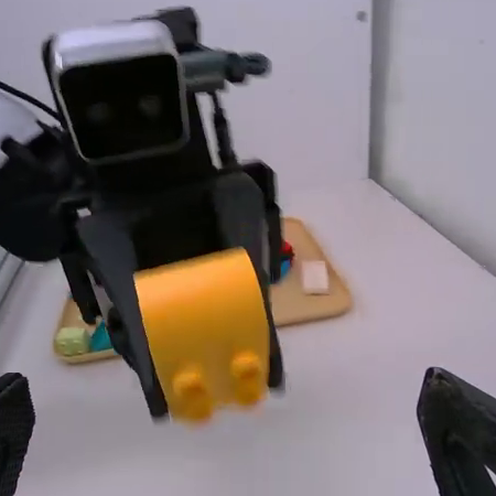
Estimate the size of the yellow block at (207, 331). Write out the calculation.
Real size ~ 4.2 cm
Opposite edges: (190, 260), (226, 403)
Size in the image = sqrt((226 - 190)**2 + (403 - 260)**2) = 147 px
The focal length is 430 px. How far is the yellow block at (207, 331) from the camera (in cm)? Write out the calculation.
Depth = focal length * real size / size in the image = 430 * 4.2 / 147 = 12.3 cm
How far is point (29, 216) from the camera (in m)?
0.252
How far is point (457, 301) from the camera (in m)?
0.528
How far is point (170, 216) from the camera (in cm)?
18.5
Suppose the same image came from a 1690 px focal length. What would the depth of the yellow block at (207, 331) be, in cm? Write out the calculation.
Depth = focal length * real size / size in the image = 1690 * 4.2 / 147 = 48.3 cm
